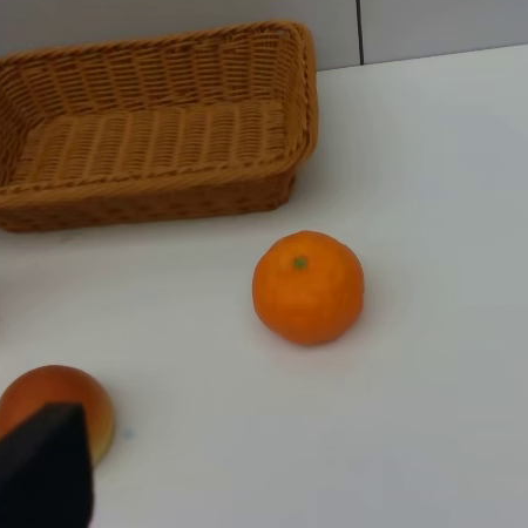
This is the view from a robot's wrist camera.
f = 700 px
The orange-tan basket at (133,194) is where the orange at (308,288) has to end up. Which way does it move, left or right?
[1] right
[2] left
[2] left

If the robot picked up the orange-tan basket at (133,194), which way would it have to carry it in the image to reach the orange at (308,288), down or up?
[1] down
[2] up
[1] down

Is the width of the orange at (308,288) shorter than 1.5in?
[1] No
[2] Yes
[1] No

